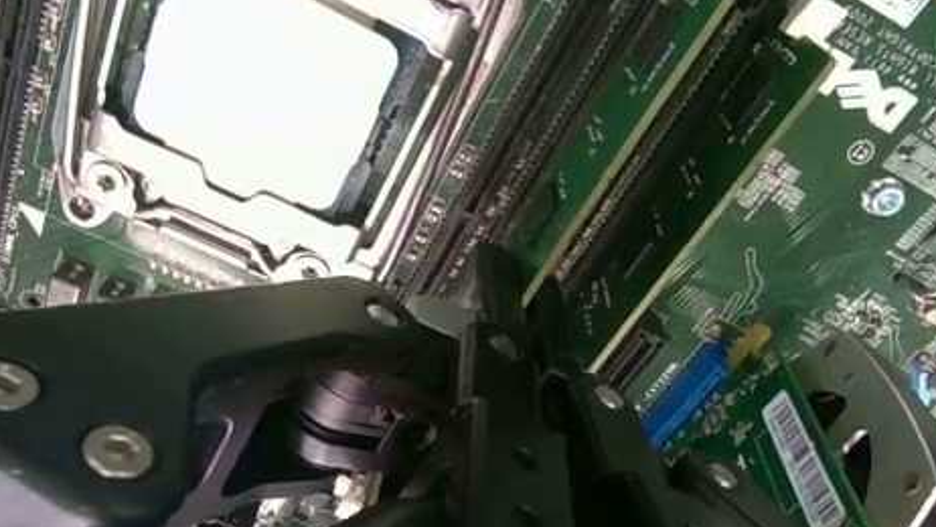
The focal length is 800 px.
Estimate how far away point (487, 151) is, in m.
0.16
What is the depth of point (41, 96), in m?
0.16
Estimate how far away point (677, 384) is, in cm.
19.0
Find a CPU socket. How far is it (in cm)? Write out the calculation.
Position in the image: (298, 27)
Endpoints: (80, 27), (481, 94)
Apparent span = √((481 − 80)² + (94 − 27)²) = 407 px
Actual span ≈ 7.7 cm
Depth = focal length × actual span / apparent span = 800 × 7.7 / 407 = 15.1 cm
